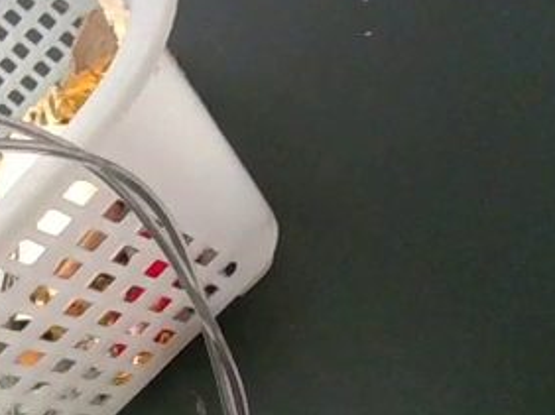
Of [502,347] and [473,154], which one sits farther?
[473,154]

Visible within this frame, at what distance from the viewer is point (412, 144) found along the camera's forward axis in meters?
0.253

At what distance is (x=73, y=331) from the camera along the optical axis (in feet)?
0.722

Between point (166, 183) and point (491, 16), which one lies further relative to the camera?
point (491, 16)

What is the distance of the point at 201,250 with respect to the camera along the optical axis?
232 millimetres

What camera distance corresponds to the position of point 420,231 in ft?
0.767

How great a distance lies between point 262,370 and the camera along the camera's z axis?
245 millimetres

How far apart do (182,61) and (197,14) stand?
3.1 centimetres

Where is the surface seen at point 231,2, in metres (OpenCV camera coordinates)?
(-0.023, -0.101, 0.379)

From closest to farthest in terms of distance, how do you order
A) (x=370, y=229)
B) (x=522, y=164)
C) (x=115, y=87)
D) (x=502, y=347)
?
(x=115, y=87), (x=502, y=347), (x=522, y=164), (x=370, y=229)

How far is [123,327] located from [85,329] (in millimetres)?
13

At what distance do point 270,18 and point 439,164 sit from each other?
0.454 ft

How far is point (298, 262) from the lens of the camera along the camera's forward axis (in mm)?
259

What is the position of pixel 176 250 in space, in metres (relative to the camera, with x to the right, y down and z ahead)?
(-0.028, 0.012, 0.214)

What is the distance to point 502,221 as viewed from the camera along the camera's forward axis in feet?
0.715

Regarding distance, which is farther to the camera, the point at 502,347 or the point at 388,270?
the point at 388,270

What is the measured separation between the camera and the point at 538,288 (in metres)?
0.201

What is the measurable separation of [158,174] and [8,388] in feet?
0.265

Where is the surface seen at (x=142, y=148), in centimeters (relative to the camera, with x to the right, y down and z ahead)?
(-3.4, -1.5, 19.4)

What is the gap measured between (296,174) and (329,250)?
0.041 meters

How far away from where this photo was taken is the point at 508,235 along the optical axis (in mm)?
214

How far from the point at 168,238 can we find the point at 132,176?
3.3cm

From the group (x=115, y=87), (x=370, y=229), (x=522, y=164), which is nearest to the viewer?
(x=115, y=87)
